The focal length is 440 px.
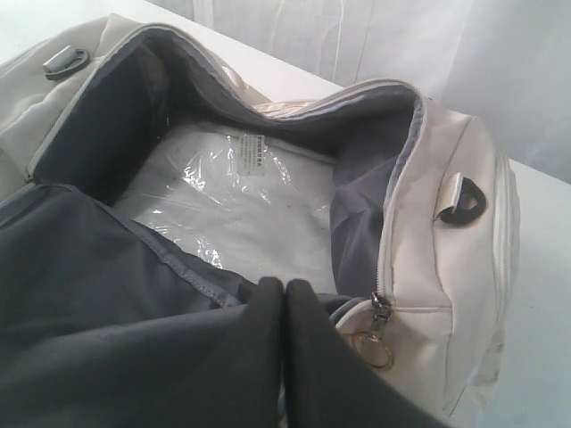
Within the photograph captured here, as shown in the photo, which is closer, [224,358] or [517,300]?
[224,358]

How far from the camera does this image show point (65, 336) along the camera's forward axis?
0.323m

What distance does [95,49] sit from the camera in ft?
1.396

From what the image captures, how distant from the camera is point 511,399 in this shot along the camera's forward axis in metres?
0.425

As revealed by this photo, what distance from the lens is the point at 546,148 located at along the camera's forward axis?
0.725 metres

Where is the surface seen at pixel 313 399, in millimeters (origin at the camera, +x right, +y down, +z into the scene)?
(4, 30, 66)

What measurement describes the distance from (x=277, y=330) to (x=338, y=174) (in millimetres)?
328

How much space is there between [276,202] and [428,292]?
0.229 meters

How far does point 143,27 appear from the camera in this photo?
0.437 meters

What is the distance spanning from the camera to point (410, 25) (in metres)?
0.744

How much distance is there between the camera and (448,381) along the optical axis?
0.912 feet

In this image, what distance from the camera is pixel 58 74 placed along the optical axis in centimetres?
39.5

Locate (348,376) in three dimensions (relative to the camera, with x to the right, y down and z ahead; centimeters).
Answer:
(1.1, 3.0, 7.3)

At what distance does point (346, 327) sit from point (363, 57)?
2.129 ft

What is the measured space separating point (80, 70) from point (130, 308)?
220mm

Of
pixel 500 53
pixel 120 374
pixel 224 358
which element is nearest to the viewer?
pixel 224 358

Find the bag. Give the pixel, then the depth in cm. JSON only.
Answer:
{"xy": [465, 267], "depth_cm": 28.7}

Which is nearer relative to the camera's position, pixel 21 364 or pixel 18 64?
pixel 21 364
